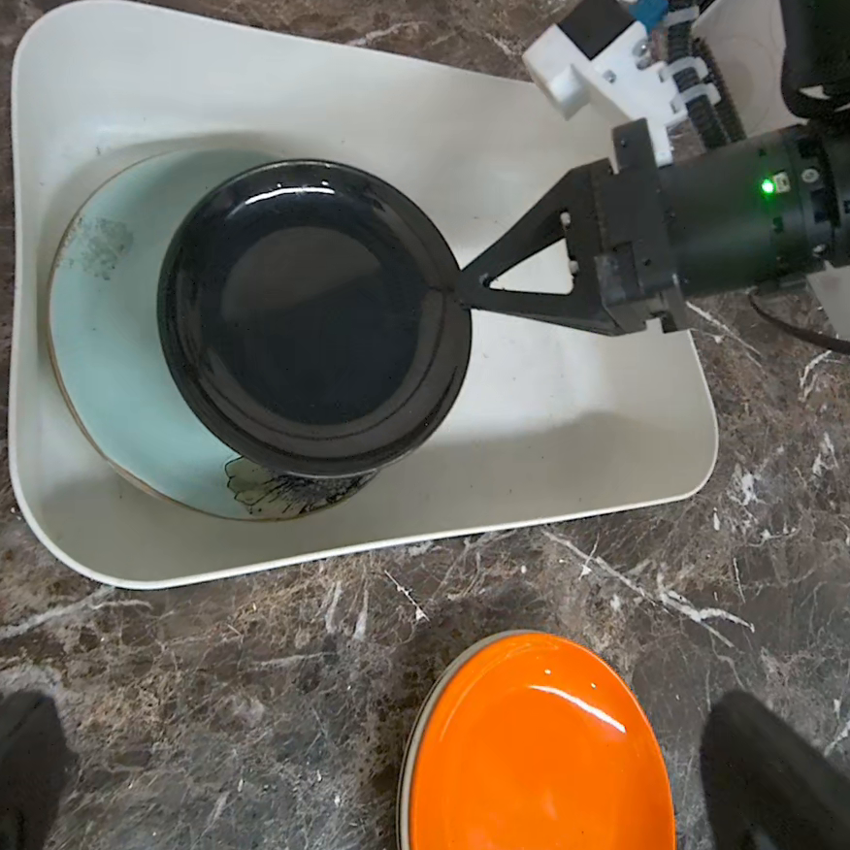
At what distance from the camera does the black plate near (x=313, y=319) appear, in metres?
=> The depth is 0.318m.
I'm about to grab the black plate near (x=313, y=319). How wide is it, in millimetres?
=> Approximately 147mm.
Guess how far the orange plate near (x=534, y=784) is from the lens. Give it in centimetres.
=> Roughly 33.2cm.
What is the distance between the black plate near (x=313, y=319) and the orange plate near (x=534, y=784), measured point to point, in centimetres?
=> The distance is about 24.7cm.
